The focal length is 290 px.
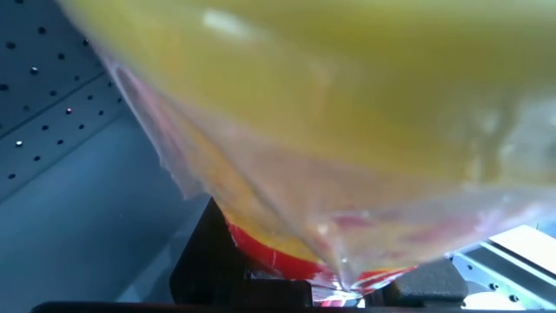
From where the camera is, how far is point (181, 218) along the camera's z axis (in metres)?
0.261

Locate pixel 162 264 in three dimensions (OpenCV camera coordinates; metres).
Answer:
(-0.096, 0.087, 0.236)

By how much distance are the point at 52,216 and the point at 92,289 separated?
3.05 inches

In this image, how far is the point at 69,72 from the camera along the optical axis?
0.257 meters

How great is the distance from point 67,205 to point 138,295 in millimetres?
108

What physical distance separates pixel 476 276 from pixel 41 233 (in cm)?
51.1

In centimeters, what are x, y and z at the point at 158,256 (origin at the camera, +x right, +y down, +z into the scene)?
(-10.1, 8.1, 23.9)

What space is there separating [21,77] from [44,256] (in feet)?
0.480

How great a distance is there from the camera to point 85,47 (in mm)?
261

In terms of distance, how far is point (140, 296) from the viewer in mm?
224

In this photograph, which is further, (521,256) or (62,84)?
(521,256)

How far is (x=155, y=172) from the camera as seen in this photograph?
0.285 m

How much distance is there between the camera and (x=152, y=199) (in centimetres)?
26.7

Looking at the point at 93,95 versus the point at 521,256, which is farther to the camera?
the point at 521,256

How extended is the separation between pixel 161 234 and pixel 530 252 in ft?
1.565

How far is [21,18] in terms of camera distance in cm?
21.2

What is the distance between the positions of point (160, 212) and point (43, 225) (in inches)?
3.79

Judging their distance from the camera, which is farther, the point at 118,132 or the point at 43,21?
the point at 118,132

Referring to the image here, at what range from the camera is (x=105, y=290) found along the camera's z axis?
0.223m

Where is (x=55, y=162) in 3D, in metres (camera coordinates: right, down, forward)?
(-0.219, 0.002, 0.277)

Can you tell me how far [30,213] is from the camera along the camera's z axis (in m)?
0.245
